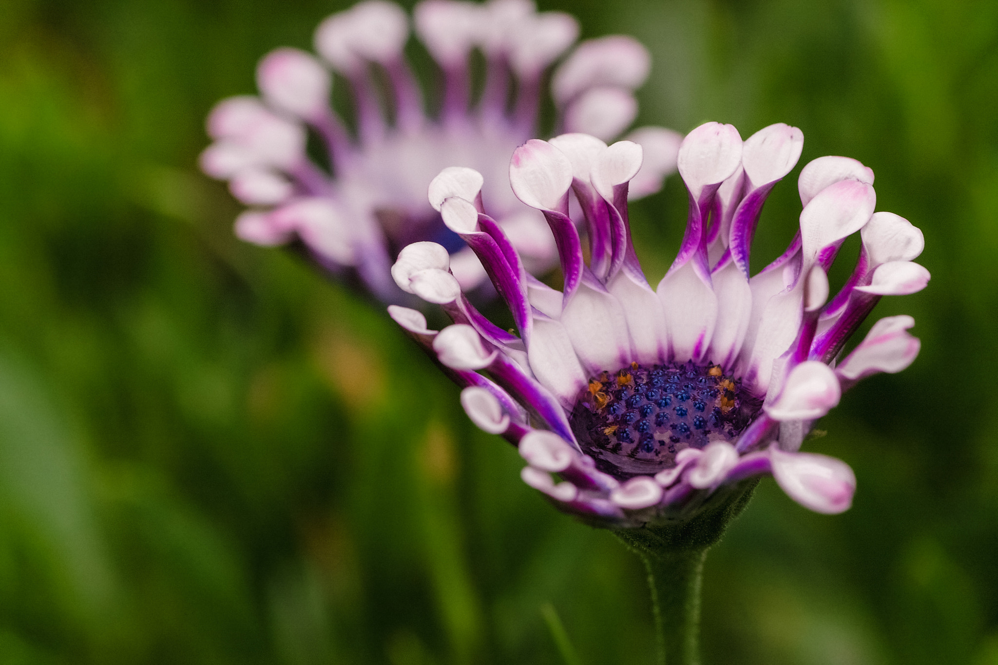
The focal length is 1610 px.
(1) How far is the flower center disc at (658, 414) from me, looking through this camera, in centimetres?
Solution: Maybe 14.1 centimetres.
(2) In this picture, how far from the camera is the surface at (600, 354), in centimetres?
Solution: It's 14.8 centimetres away.
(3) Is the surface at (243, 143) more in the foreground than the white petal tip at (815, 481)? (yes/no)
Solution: no
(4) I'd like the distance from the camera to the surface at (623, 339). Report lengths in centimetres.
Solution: The depth is 14.8 centimetres.
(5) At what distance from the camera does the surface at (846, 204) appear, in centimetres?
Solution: 12.9 centimetres, roughly.
